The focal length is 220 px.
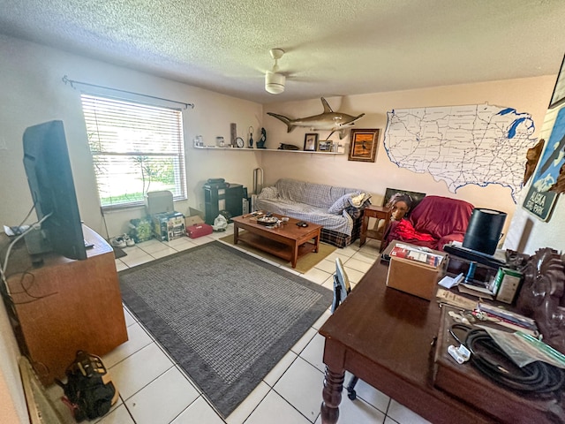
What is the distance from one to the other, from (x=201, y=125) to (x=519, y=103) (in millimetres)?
4423

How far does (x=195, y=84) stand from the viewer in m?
3.57

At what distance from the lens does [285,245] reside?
3.23m

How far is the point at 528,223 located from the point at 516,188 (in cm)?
182

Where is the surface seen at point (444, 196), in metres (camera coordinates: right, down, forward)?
(2.34, -0.22, 3.24)

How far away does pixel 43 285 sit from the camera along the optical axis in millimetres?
1249

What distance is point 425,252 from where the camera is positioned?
122cm

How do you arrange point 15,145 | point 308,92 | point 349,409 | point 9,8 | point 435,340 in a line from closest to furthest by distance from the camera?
point 435,340
point 349,409
point 9,8
point 15,145
point 308,92

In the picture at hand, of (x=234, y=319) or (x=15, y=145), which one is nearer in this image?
(x=234, y=319)

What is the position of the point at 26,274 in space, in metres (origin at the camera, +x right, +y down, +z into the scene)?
(-1.36, 0.33, 1.20)

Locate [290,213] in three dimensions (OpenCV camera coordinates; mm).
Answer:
(132, 23, 3943)

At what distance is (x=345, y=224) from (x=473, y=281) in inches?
86.9

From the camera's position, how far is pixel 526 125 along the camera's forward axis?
2652 mm

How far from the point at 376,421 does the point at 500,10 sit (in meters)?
2.60

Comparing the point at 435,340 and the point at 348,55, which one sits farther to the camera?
the point at 348,55

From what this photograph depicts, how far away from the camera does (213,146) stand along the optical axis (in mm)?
4141

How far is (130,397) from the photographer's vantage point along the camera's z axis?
1.31 meters

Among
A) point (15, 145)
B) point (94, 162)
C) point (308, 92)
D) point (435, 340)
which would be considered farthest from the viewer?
point (308, 92)

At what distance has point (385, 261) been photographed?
1.41m

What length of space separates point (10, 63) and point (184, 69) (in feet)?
5.27

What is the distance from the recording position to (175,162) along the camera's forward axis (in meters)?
3.75

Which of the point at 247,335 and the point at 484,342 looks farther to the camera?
the point at 247,335

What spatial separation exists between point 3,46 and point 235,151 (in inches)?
120
